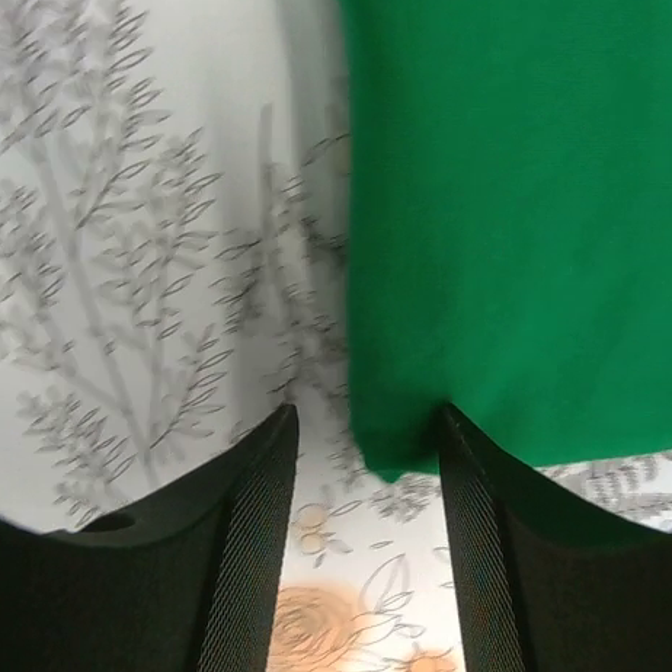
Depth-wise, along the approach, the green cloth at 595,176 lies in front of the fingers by 35 mm.
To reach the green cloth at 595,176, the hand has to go right.
